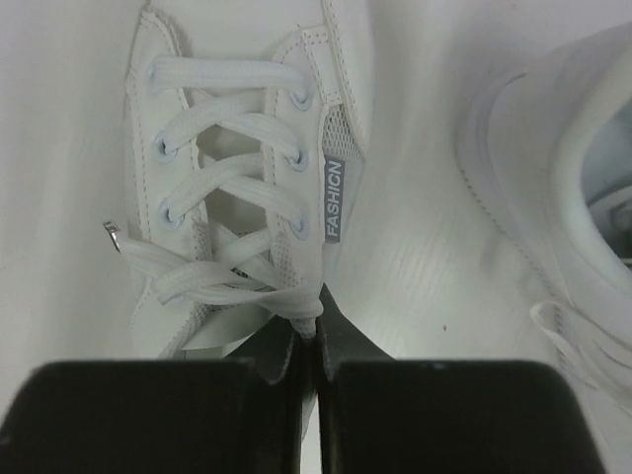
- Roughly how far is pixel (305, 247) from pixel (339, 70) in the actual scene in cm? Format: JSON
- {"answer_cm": 5.9}
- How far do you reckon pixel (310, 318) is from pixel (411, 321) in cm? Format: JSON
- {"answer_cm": 15.0}
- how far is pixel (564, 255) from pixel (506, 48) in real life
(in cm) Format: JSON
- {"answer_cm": 12.6}
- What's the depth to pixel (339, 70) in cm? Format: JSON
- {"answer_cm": 12.3}
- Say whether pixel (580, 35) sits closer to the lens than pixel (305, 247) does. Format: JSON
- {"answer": false}
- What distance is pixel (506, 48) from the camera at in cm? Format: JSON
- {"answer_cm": 21.0}
